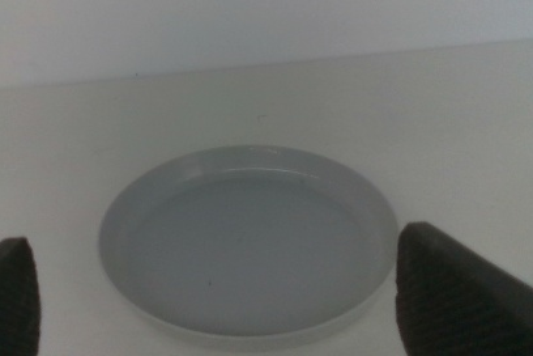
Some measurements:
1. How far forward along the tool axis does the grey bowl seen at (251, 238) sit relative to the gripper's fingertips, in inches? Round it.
~9in.
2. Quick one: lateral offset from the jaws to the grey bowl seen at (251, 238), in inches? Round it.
Right by 1in.
